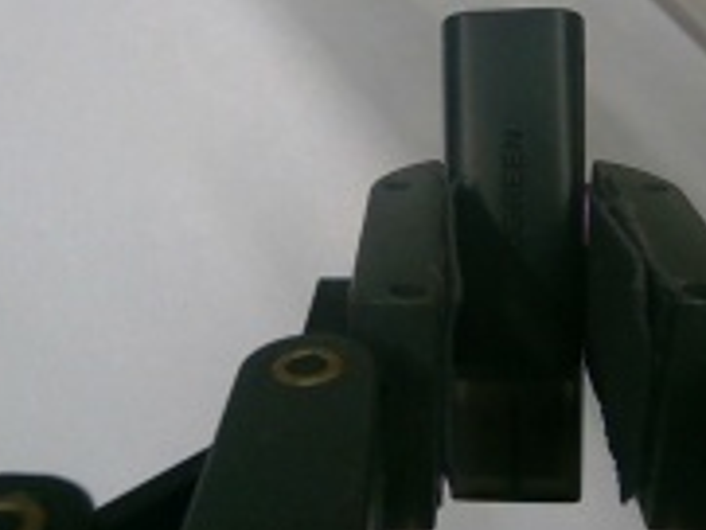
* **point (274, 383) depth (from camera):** 6.9 cm
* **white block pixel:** no white block visible
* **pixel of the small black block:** (516, 165)
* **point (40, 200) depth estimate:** 20.6 cm
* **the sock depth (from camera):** not in view
